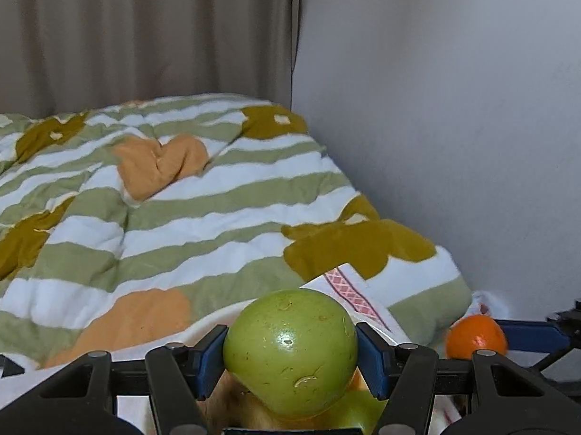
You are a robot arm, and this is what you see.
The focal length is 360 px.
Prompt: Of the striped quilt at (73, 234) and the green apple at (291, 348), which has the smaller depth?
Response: green apple

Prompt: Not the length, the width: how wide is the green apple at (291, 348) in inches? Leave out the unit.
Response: 2.0

